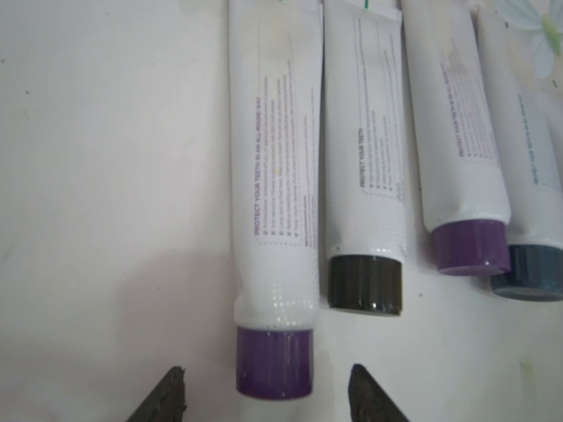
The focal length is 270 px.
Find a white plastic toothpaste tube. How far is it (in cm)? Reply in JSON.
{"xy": [276, 30], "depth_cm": 11.7}
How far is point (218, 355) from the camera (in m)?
0.103
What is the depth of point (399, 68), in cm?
13.4
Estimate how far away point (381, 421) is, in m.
0.071
